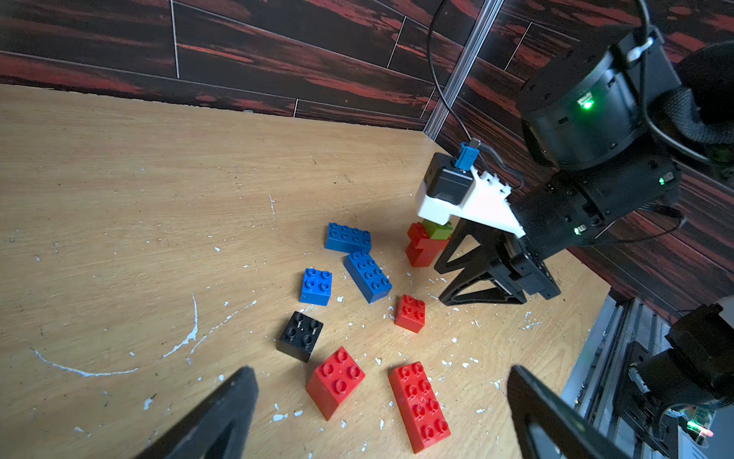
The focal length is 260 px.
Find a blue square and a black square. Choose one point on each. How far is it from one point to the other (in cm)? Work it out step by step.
Blue square: at (317, 279), depth ≈ 28.8 cm
Black square: at (302, 332), depth ≈ 24.1 cm
Offset in the image plane ≈ 3.8 cm
Depth offset = 28.8 - 24.1 = 4.7 cm
Distance = √(offset in the image plane² + depth offset²) = √(3.8² + 4.7²) = 6.0 cm
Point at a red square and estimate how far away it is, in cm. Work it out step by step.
Location: (411, 308)
Opposite edges: (406, 328), (417, 300)
Size in pixels = √((417 - 406)² + (328 - 300)²) = 30 px
Physical size ≈ 3.4 cm
Distance from the camera = focal length · physical size / size in pixels = 260 · 3.4 / 30 = 29.5 cm
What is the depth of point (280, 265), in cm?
30.7
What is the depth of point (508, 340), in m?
0.360
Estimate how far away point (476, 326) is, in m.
0.359
